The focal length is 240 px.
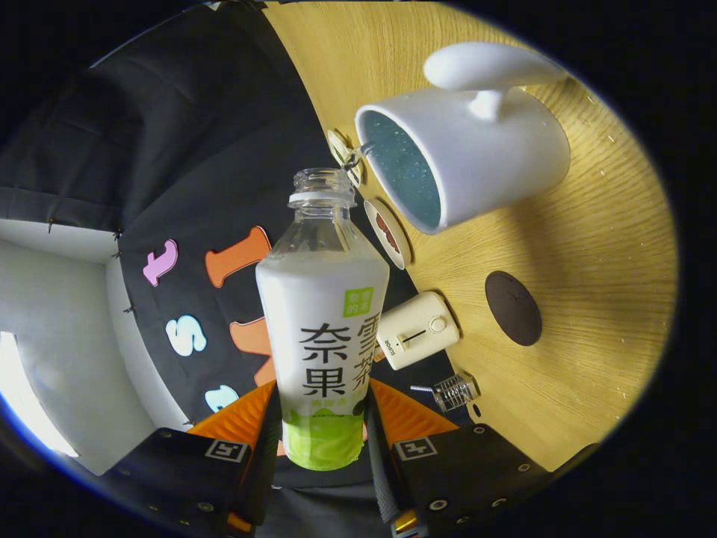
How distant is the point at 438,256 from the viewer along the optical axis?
1.129 ft

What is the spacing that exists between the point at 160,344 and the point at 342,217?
130.3cm

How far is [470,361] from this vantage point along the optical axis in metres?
0.40

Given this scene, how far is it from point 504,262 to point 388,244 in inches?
16.02

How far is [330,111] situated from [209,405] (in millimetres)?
1296

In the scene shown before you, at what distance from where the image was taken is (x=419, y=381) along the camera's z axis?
0.68 m

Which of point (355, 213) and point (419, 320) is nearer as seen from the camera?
point (419, 320)

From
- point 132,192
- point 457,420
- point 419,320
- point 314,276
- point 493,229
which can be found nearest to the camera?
point 314,276

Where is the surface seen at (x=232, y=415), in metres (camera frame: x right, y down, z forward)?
(-0.056, 0.079, 0.083)

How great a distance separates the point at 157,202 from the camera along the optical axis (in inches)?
37.36

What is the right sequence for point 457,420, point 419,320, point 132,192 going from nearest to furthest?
point 419,320 < point 457,420 < point 132,192

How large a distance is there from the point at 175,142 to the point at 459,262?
1237 millimetres

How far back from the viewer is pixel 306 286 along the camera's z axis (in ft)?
0.26

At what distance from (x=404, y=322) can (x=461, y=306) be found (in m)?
0.10

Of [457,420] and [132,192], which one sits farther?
[132,192]

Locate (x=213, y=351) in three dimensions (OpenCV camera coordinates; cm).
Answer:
(-56.4, 37.5, 79.1)

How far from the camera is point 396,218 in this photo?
17.34 inches

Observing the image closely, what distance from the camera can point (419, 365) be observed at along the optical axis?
0.69m

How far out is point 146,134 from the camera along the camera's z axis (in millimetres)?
597

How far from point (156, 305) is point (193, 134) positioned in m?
0.96

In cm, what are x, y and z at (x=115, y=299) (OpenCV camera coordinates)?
(-217.1, 29.1, 136.6)

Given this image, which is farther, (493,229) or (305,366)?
(493,229)

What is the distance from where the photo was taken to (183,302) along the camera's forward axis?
2.767 feet
